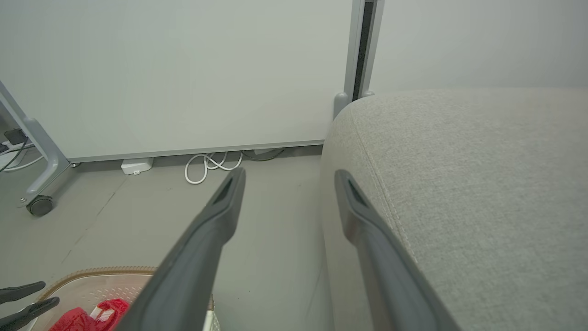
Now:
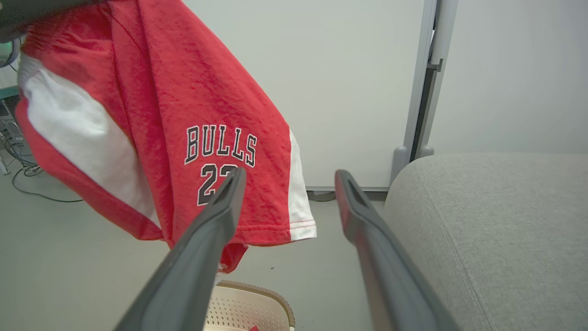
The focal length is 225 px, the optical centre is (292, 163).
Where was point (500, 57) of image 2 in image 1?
out of view
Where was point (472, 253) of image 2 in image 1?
[407, 205]
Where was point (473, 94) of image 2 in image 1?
[415, 28]
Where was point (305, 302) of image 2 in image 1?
[241, 272]
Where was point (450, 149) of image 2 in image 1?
[391, 94]
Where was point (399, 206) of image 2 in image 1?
[331, 156]
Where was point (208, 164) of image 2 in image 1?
out of view
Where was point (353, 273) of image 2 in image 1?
[293, 234]
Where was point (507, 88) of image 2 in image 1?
[449, 22]
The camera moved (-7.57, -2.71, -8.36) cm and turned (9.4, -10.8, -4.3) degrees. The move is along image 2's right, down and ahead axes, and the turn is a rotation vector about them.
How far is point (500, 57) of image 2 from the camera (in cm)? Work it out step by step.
In image 1: out of view, so can't triangulate
Depth ≈ 55.8 cm
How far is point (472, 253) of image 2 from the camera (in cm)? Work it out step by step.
In image 1: (407, 205)
Lens distortion: too large to triangulate
Depth ≈ 25.3 cm
